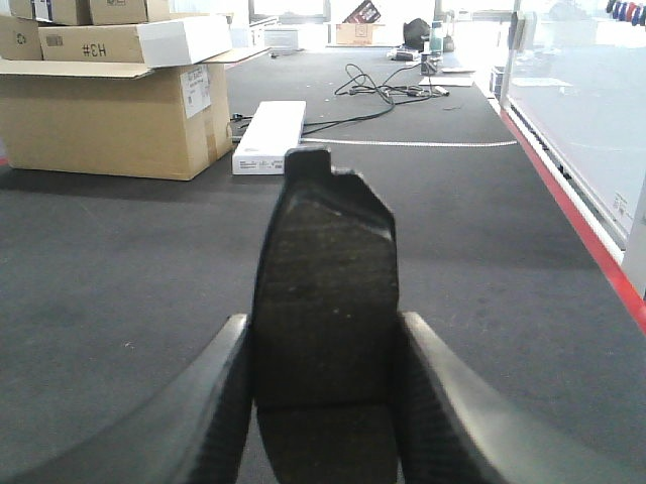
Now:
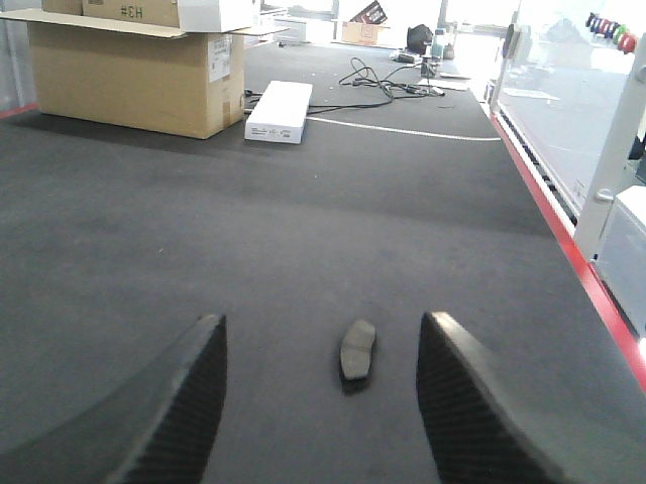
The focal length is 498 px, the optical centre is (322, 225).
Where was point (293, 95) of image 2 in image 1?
[284, 116]
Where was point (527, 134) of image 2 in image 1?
[544, 132]
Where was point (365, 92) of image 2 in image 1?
[364, 100]
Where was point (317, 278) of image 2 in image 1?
hidden
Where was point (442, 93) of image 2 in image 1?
[446, 92]
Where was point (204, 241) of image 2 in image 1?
[181, 324]
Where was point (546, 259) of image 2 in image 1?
[595, 303]
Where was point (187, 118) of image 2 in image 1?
[166, 160]
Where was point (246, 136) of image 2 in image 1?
[235, 171]
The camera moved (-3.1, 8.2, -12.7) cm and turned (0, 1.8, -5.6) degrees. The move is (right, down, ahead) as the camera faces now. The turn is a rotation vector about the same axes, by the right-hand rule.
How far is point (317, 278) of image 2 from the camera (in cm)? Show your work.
Same point in image 1: hidden, so can't triangulate
Estimated depth ≈ 68.2 cm
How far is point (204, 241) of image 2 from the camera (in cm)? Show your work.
Same point in image 1: (181, 324)
Lens distortion: small
With the camera's turn undone = (181, 324) rotated by (0, -1.8, 5.6) degrees = (155, 310)
Parallax in y = 310 - 241 = 69 px
Pixels from centre = 310 - 225 = 85 px
Depth = (focal length × move down - pixels from centre × move ahead) / parallax = (498 × 8.2 - 85 × (-12.7)) / 69 = (4083.6 - (-1079.5)) / 69 = 5163.1 / 69 = 74.8 cm
